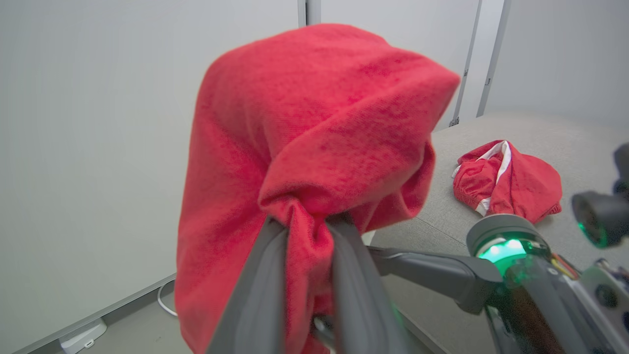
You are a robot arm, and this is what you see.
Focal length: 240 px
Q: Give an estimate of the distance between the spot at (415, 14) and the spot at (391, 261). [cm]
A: 110 cm
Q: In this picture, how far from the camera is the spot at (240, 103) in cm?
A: 9 cm
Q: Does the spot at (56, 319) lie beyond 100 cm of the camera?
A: No
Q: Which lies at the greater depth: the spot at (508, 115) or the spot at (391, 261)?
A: The spot at (508, 115)
